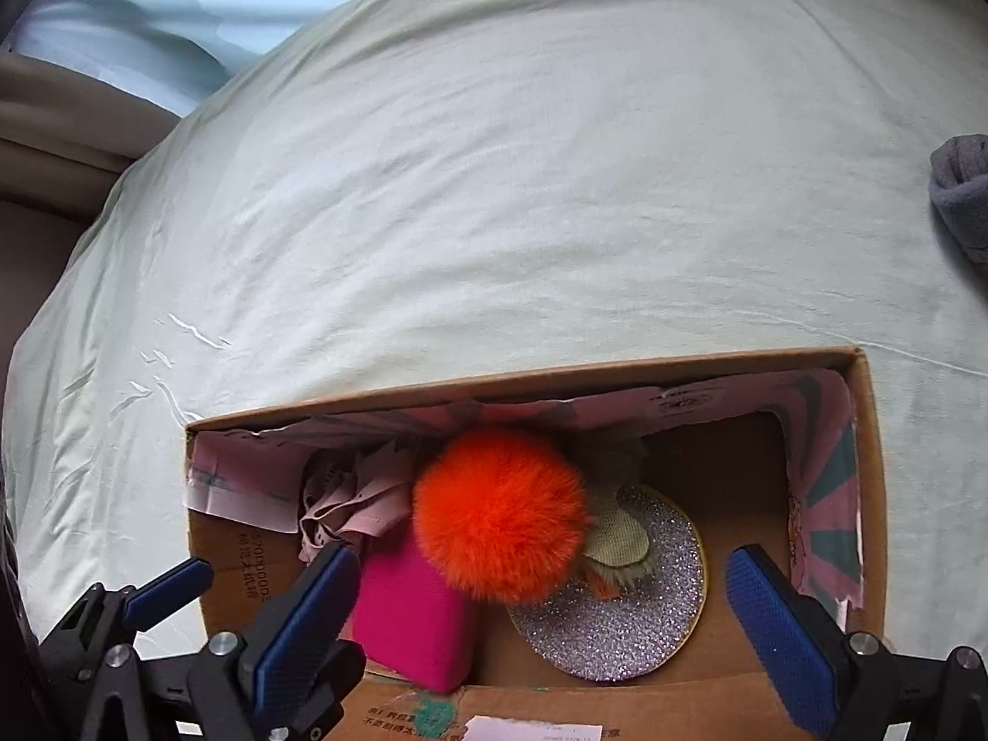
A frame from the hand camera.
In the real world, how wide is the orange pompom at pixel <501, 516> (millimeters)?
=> 68
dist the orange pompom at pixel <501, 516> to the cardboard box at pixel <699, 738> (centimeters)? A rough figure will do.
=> 13
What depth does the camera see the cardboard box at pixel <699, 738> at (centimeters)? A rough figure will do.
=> 14
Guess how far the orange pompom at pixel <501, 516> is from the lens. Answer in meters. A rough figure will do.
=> 0.15
